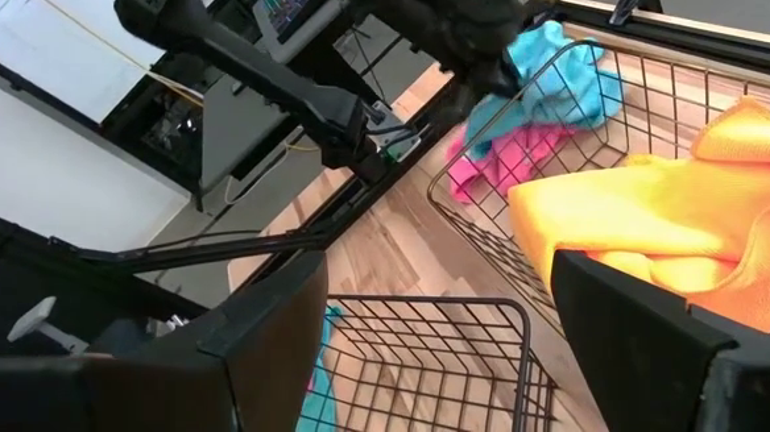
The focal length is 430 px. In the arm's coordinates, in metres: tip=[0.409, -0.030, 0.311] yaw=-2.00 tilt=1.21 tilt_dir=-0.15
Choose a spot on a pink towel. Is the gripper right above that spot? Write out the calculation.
Pink towel: at (504, 162)
Where the gripper would land: below the picture
Gap right in the picture ≈ -0.064 m
Gap up in the picture ≈ 0.329 m
Picture right, in the arm's axes = (cos(yaw), sin(yaw)) = (cos(-2.00), sin(-2.00)) = (-0.416, -0.909)
Picture up, in the arm's axes = (-sin(yaw), cos(yaw)) = (0.909, -0.416)
Move = gap right × picture right + gap up × picture up = -0.064 × (-0.416, -0.909) + 0.329 × (0.909, -0.416) = (0.326, -0.079) m
Target = tip + move = (0.409, -0.030) + (0.326, -0.079) = (0.735, -0.109) m
Distance to move = √(0.326² + (-0.079)²) = 0.335 m
Lined up (within 0.02 m)? 0.335 ≥ 0.02, so no
